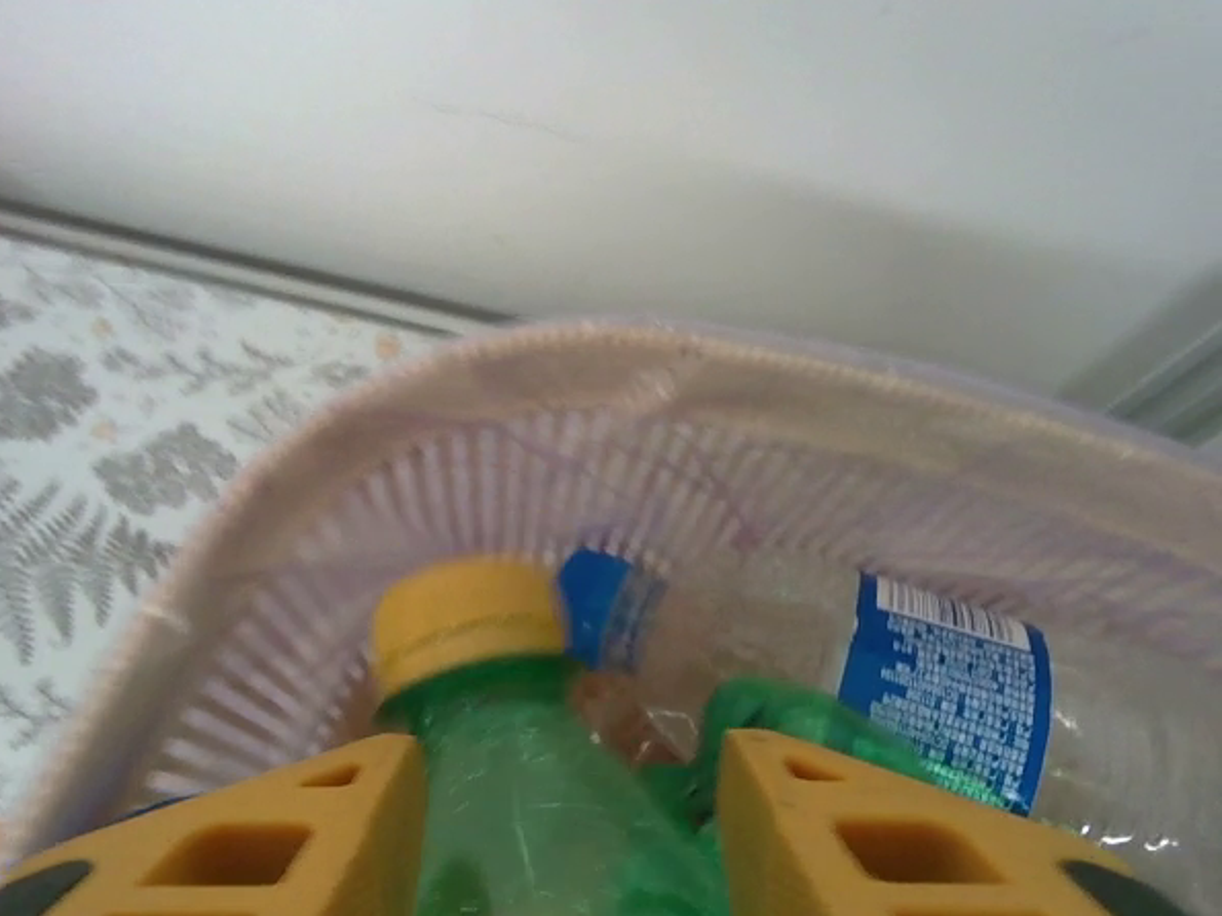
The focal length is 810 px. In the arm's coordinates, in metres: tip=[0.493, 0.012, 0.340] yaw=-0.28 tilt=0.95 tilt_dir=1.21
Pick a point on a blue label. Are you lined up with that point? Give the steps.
Blue label: pixel (949, 674)
Spot straight below the gripper: (496, 871)
Gap right in the picture ≈ 0.089 m
Gap up in the picture ≈ 0.029 m
Picture right, in the arm's axes = (cos(yaw), sin(yaw)) = (cos(-0.28), sin(-0.28)) = (0.961, -0.276)
Picture up, in the arm's axes = (-sin(yaw), cos(yaw)) = (0.276, 0.961)
Move = gap right × picture right + gap up × picture up = 0.089 × (0.961, -0.276) + 0.029 × (0.276, 0.961) = (0.094, 0.003) m
Goal = tip + move = (0.493, 0.012) + (0.094, 0.003) = (0.587, 0.015) m
Length of the move = √(0.094² + 0.003²) = 0.094 m
Lined up (within 0.02 m)? 0.094 ≥ 0.02, so no
